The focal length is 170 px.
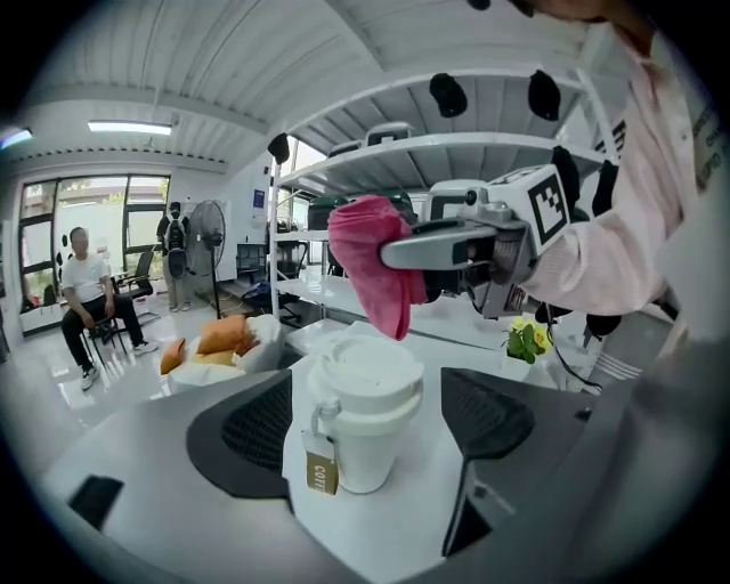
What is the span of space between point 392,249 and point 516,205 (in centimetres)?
12.1

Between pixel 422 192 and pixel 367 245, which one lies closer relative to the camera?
pixel 367 245

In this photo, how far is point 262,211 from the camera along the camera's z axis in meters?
3.807

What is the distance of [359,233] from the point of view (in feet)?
0.469

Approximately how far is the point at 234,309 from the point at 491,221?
2.742m

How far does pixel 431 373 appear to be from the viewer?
0.377 m

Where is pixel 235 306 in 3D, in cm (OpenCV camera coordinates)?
(-192.9, 24.3, 212.3)

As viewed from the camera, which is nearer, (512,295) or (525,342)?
(512,295)

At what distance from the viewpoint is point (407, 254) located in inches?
5.74

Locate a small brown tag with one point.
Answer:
(321,471)

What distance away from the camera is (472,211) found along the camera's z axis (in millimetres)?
161

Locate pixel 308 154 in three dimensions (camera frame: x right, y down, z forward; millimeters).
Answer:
(-1667, -3726, 3892)

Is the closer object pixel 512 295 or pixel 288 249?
pixel 512 295

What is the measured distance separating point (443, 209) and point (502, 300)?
654 millimetres

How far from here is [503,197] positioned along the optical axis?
0.129m

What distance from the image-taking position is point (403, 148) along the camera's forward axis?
63.9 centimetres

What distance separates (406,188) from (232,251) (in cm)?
367.1

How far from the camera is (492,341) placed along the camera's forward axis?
578 mm
